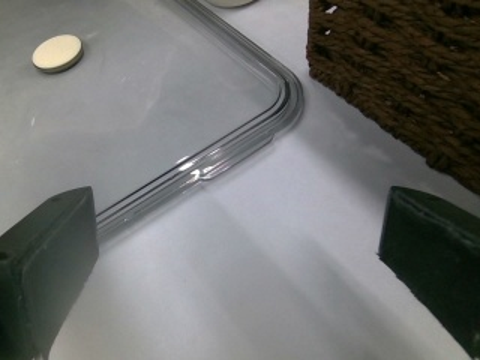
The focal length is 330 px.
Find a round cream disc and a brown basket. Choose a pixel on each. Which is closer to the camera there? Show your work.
Round cream disc: pixel (56, 56), depth ≈ 22.1 cm
Brown basket: pixel (423, 60), depth ≈ 12.2 cm
Depths: 12.2 < 22.1
Answer: brown basket
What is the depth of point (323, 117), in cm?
16.6
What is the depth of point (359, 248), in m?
0.13
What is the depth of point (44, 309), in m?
0.07
